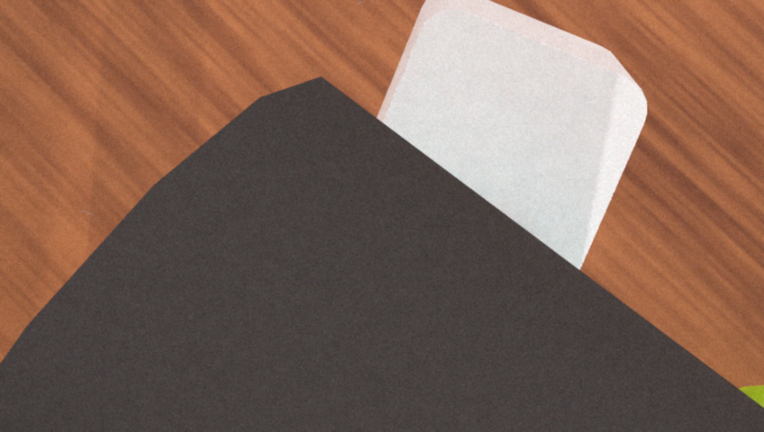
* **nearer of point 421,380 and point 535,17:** point 421,380
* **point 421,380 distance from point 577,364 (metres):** 0.02
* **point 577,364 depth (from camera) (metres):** 0.21
